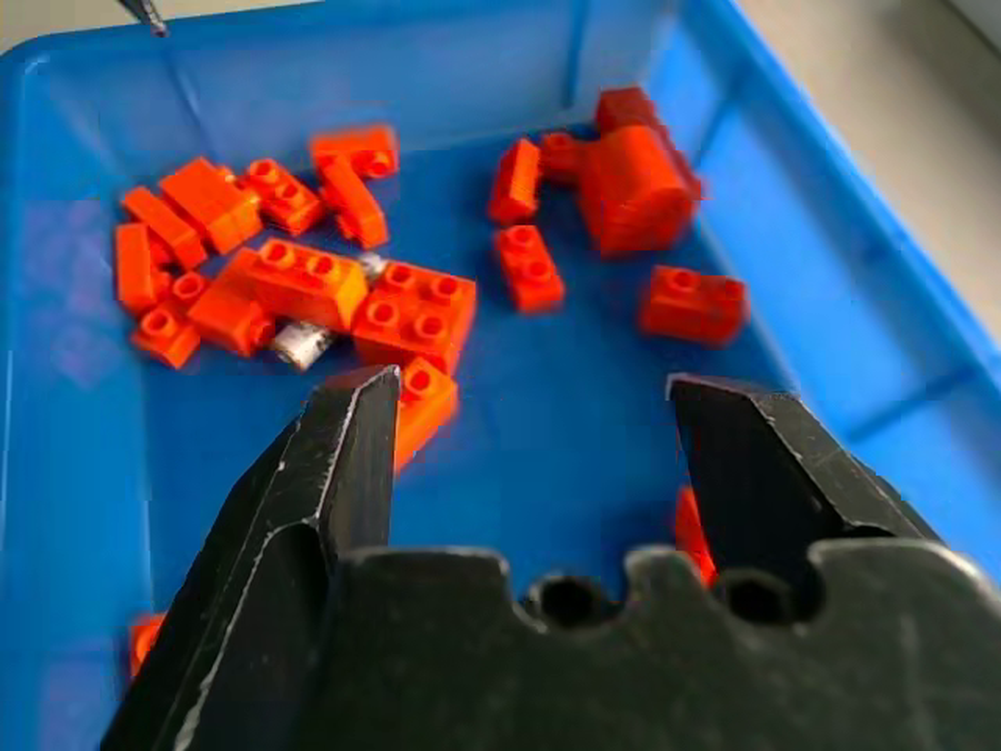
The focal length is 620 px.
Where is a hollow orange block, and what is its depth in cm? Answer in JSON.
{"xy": [534, 280], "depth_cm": 20.6}
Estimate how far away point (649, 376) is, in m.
0.20
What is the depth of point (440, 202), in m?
0.24
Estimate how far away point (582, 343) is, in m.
0.21
